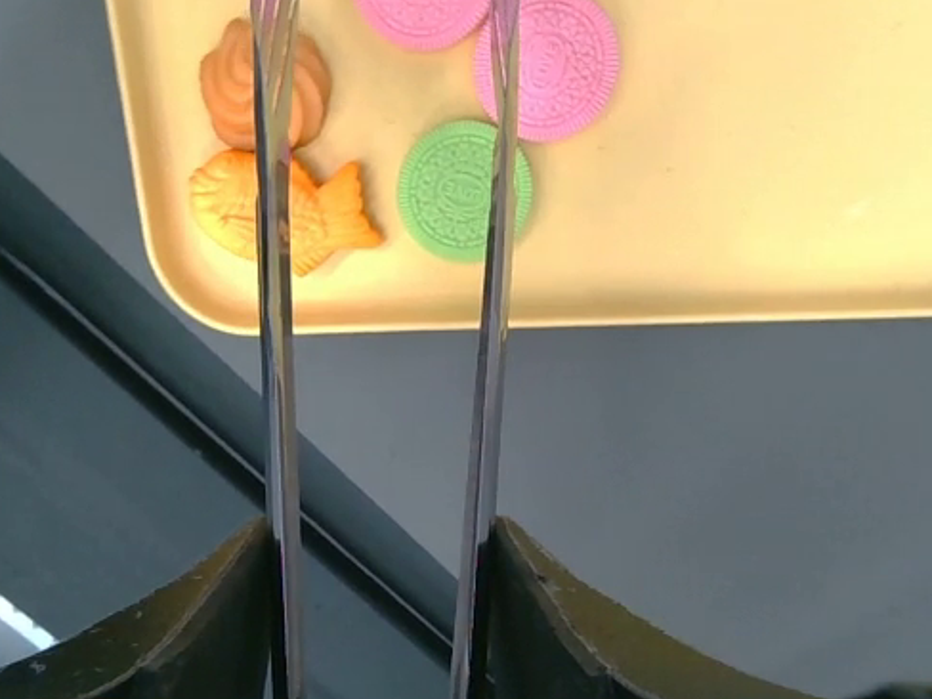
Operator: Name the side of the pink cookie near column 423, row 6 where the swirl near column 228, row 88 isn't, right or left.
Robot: right
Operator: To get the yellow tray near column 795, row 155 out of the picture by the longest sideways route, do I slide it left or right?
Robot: left
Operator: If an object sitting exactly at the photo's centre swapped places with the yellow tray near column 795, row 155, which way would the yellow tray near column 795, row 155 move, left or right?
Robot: left
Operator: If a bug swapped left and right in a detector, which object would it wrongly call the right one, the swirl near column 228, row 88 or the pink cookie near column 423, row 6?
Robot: the swirl
